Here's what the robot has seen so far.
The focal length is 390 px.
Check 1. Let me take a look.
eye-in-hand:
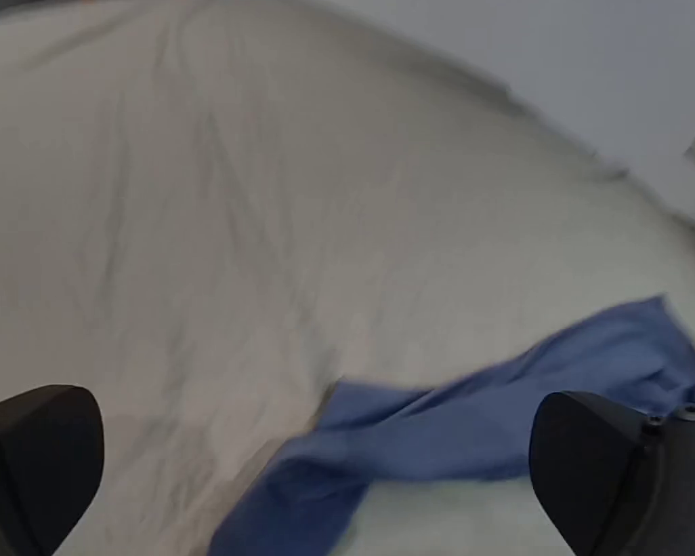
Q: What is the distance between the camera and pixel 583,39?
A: 78.8 cm.
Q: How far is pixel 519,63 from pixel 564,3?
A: 22.7 cm.
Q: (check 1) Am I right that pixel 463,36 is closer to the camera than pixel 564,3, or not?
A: No.
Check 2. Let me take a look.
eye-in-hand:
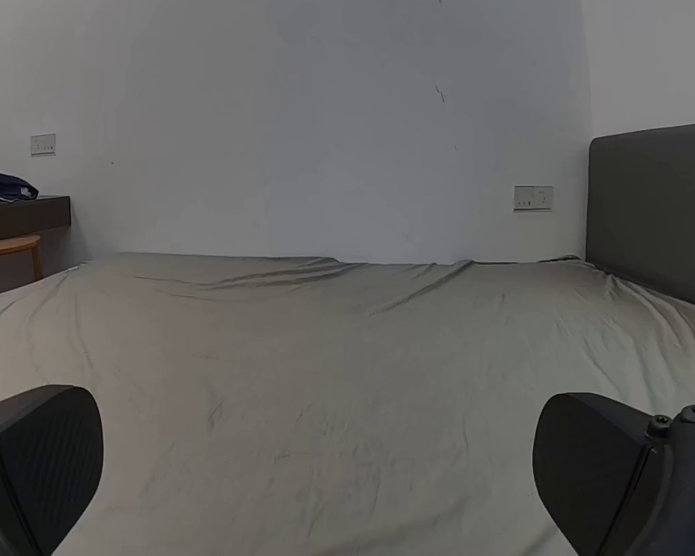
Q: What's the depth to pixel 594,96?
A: 127.5 cm.
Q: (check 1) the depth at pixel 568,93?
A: 88.1 cm.
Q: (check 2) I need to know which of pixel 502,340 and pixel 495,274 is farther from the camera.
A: Pixel 495,274.
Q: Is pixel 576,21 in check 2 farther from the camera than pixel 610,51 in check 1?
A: Yes.
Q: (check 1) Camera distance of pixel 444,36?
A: 96.9 cm.
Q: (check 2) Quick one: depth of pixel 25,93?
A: 131.4 cm.
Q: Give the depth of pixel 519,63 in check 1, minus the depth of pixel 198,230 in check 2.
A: -57.1 cm.
